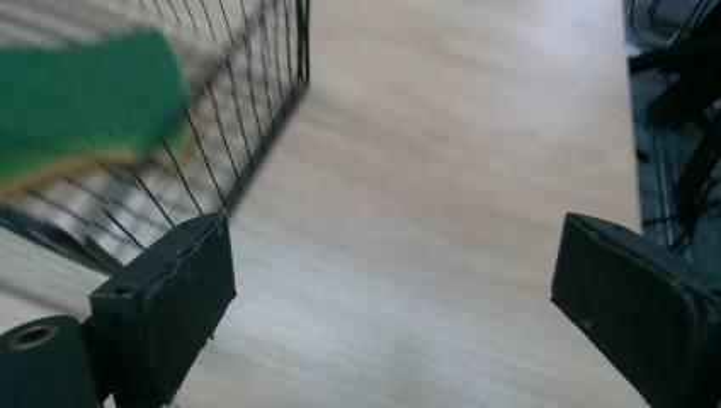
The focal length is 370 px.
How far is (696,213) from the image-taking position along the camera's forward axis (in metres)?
0.910

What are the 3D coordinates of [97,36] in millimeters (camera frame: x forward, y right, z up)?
(222, -158, 101)

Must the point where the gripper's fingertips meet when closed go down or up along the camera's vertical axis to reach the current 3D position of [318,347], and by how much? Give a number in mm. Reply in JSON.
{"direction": "down", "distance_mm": 54}

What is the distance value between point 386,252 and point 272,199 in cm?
6.2

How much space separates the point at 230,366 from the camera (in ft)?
0.488

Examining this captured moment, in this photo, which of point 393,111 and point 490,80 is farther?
point 490,80

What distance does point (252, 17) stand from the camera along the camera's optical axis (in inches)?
9.74

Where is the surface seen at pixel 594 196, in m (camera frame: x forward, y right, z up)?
(0.208, 0.133, 0.004)

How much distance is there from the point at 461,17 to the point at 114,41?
233 mm

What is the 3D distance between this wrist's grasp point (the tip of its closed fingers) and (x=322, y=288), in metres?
0.068

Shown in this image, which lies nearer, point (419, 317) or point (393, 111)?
point (419, 317)

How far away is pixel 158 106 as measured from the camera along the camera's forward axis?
20.2cm

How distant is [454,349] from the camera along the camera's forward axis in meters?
0.161

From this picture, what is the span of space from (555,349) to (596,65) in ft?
0.689

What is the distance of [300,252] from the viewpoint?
174mm

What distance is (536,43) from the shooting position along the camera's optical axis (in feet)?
0.883

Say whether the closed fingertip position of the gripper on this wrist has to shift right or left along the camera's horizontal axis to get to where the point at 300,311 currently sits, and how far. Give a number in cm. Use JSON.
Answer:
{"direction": "left", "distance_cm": 3.5}

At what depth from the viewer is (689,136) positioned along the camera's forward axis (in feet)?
3.528

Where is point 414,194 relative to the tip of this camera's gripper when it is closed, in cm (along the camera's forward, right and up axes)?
(8.3, 2.0, 1.1)

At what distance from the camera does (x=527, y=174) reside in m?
0.210

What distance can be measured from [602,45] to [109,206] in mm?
341

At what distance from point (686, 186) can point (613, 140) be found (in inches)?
37.48

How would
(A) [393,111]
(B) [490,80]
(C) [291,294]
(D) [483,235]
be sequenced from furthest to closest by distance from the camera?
(B) [490,80]
(A) [393,111]
(D) [483,235]
(C) [291,294]

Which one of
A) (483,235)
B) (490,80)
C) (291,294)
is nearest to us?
(291,294)

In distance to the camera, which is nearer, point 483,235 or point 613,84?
point 483,235

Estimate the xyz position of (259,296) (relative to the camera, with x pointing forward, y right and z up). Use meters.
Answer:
(0.162, -0.044, -0.041)

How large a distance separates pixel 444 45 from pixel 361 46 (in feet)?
0.195
